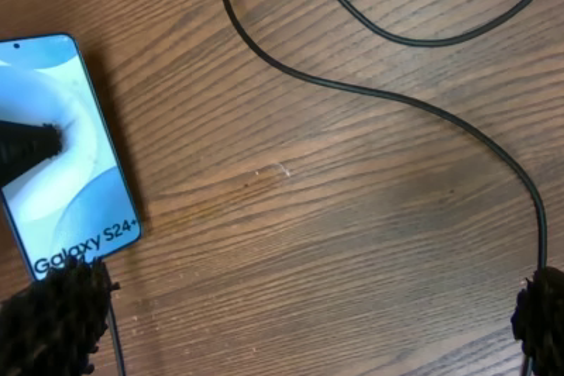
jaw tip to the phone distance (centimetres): 27.9
